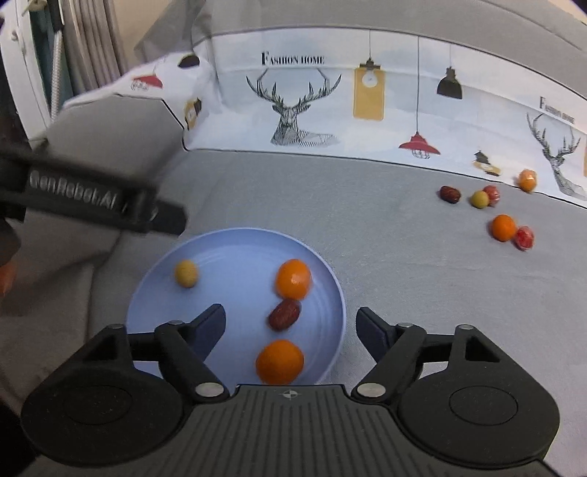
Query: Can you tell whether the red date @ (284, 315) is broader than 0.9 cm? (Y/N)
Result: Y.
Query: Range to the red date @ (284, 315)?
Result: About 22.8 cm.
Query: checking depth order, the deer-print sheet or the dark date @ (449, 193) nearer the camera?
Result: The dark date.
